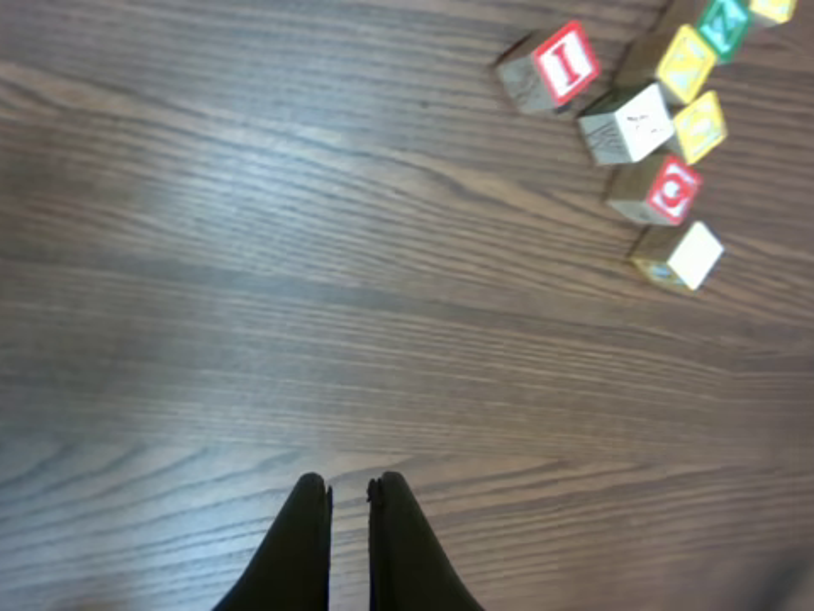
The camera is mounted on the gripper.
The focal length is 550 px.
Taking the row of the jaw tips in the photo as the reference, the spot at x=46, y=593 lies below it.
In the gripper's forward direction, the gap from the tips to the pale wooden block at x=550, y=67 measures 21.5cm.
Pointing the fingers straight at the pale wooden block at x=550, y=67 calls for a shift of 9.9cm right and 6.0cm up.
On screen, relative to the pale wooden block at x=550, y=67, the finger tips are lower.
